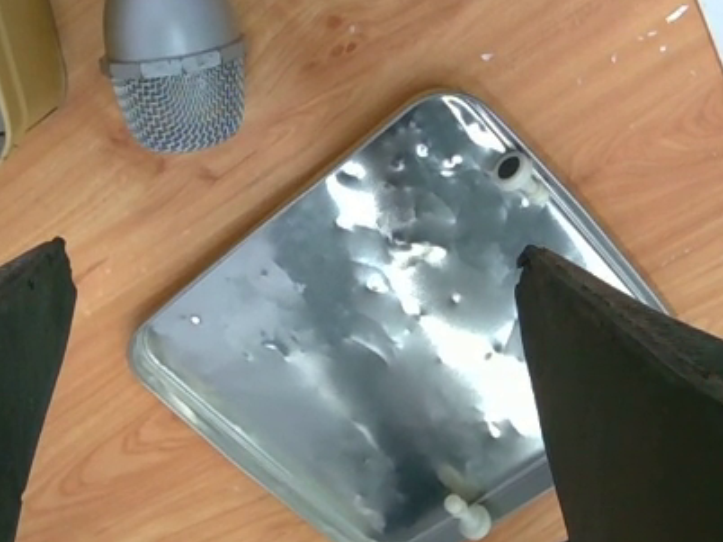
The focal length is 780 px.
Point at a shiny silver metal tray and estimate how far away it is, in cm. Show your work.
Position in the image: (333, 355)
Opposite edges: (259, 479), (580, 206)
Apparent size = √((580 − 259)² + (479 − 206)²) = 421 px
True size ≈ 19.2 cm
Distance = focal length × true size ÷ apparent size = 780 × 19.2 ÷ 421 = 35.6 cm
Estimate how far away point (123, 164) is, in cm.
30.9
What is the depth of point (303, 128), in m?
0.30
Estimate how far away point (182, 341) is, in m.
0.34
